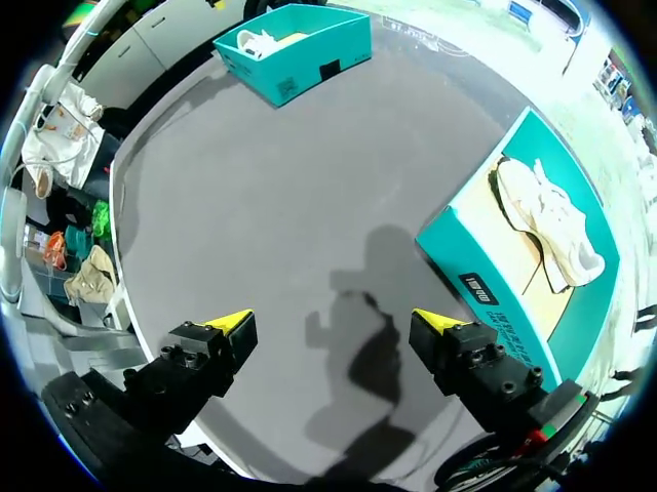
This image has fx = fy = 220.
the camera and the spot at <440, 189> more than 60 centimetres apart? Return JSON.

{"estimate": false}

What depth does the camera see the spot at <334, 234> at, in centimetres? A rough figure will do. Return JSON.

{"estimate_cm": 34}

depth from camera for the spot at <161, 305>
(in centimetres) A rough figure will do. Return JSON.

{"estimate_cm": 35}

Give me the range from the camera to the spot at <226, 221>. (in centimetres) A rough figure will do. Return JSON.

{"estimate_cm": 37}

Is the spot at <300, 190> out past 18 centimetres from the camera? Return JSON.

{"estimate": true}

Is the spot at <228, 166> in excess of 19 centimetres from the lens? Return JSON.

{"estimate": true}

